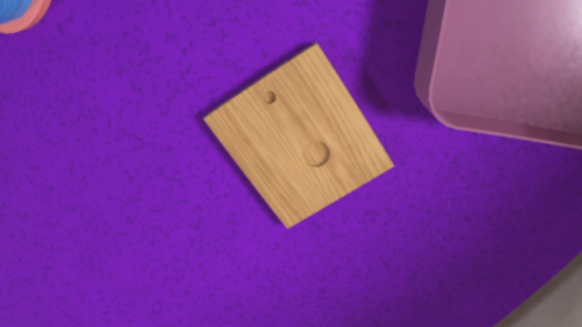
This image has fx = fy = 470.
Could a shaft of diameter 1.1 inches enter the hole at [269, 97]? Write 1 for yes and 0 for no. 0
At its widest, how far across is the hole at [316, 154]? 1.1 inches.
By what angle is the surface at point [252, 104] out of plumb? 90°.
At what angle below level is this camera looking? 68°.
